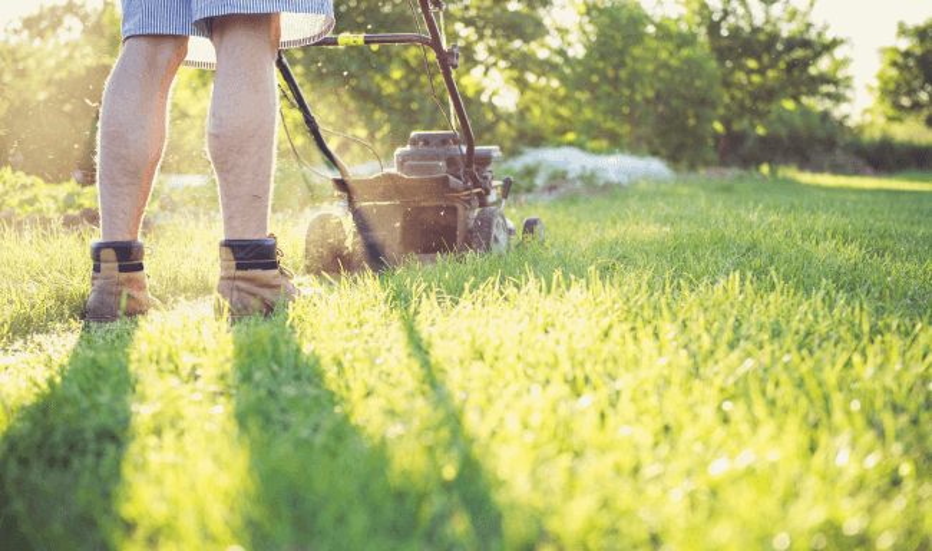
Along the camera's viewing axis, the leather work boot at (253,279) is 1.77 meters out.
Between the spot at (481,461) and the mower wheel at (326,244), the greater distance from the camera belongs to the mower wheel at (326,244).
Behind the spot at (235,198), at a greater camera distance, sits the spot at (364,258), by 0.62 meters.
